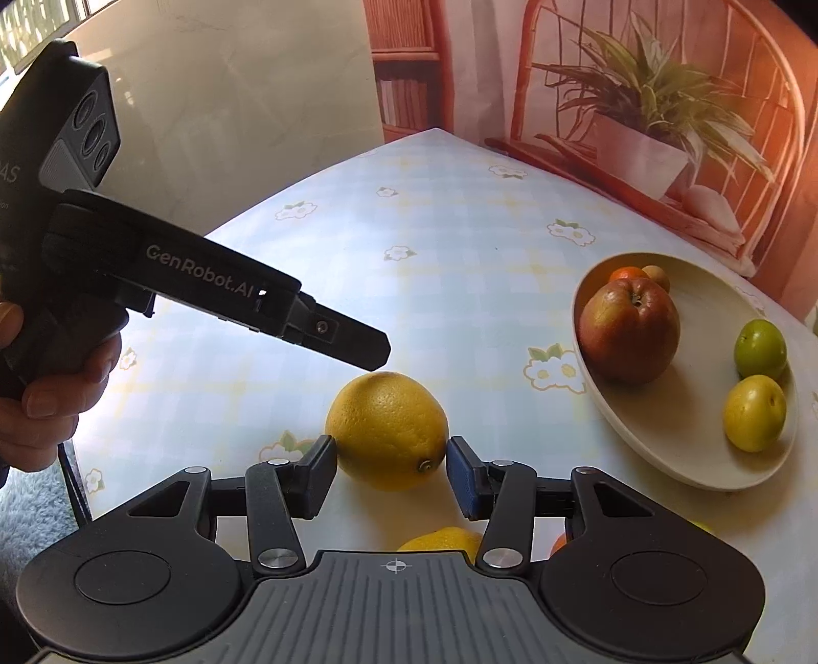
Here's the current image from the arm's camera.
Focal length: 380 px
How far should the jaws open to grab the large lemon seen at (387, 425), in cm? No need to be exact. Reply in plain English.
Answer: The width across the large lemon seen at (387, 425) works out to 5 centimetres.
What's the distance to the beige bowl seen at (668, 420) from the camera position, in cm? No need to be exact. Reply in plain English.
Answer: The beige bowl seen at (668, 420) lies at roughly 19 centimetres from the camera.
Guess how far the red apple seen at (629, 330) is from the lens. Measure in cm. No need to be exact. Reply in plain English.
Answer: Relative to the camera, the red apple seen at (629, 330) sits at a depth of 17 centimetres.
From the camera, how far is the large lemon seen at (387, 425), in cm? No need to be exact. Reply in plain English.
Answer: From the lens, the large lemon seen at (387, 425) is about 13 centimetres away.
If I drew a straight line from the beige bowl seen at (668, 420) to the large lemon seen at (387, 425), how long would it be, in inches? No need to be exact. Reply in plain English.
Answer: Measured in 3D, the distance from the beige bowl seen at (668, 420) to the large lemon seen at (387, 425) is 7 inches.
